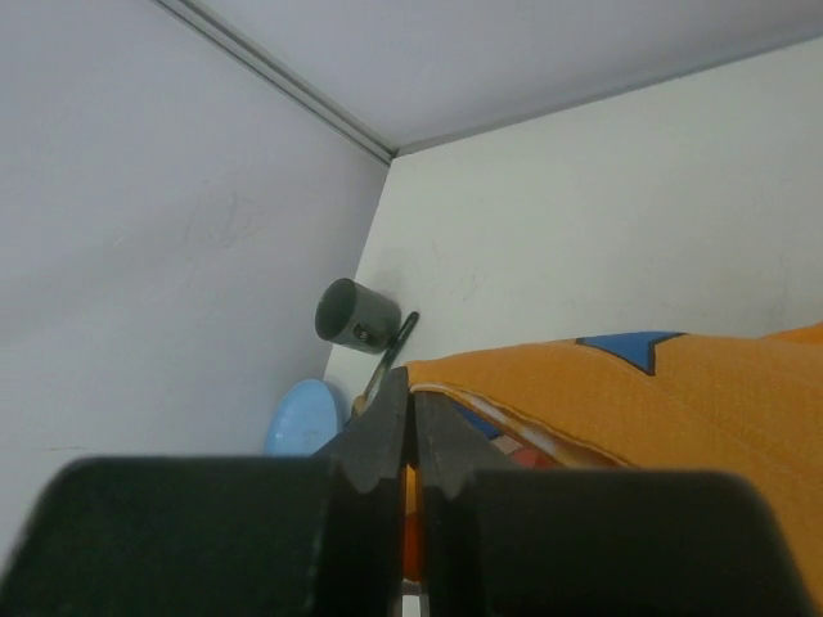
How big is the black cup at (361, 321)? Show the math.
True size ~ 11.8 cm
Endpoints: (320, 300), (393, 338)
Size in pixels = sqrt((393 - 320)**2 + (338 - 300)**2) = 82 px
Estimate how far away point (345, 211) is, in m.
0.88
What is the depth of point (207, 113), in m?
0.71
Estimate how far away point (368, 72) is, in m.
0.71
